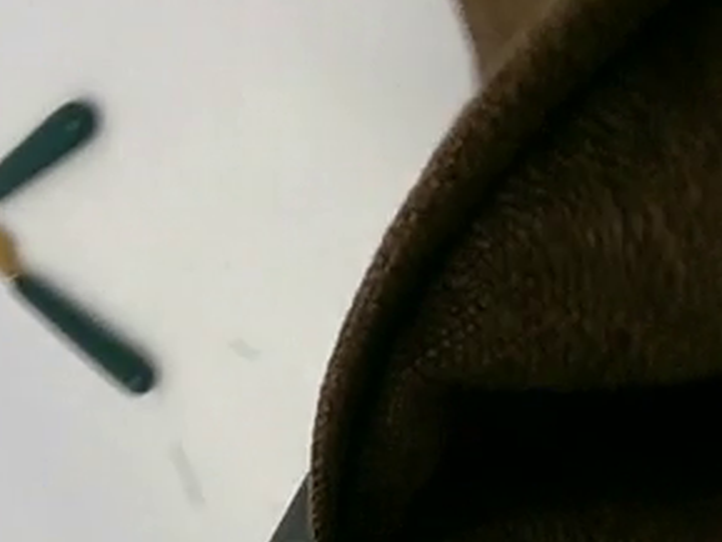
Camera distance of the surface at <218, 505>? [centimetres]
~34.5 cm

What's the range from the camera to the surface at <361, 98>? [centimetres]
~27.4 cm

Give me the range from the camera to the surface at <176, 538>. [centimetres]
~36.6 cm

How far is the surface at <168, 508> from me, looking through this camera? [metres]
~0.366 m

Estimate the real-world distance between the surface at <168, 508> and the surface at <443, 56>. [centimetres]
~20.6 cm

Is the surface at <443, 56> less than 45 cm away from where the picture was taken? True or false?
true

